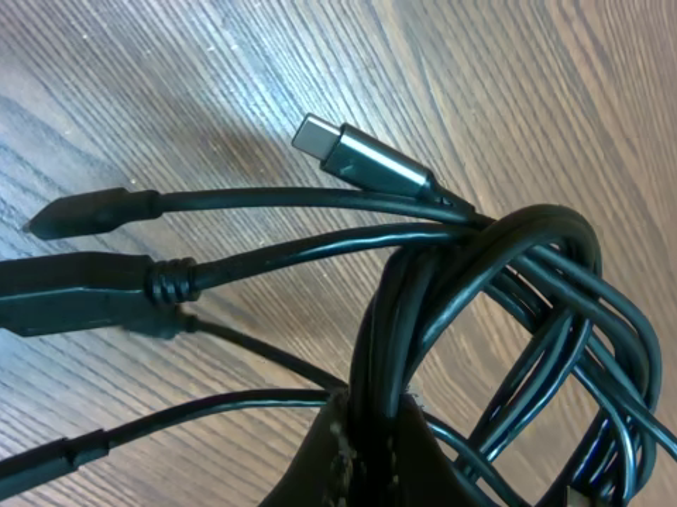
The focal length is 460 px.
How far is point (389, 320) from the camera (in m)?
0.087
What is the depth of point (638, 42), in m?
0.309
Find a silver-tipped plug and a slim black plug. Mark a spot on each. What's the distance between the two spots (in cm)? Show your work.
Silver-tipped plug: pixel (357, 155), depth ≈ 9.5 cm
Slim black plug: pixel (82, 214), depth ≈ 10.6 cm
Difference across the image ≈ 6.5 cm
Depth difference = 10.6 - 9.5 = 1.1 cm
Distance = √(difference across the image² + depth difference²) = √(6.5² + 1.1²) = 6.6 cm
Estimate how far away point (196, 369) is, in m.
0.256
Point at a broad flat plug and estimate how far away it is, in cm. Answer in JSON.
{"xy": [61, 292], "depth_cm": 10.3}
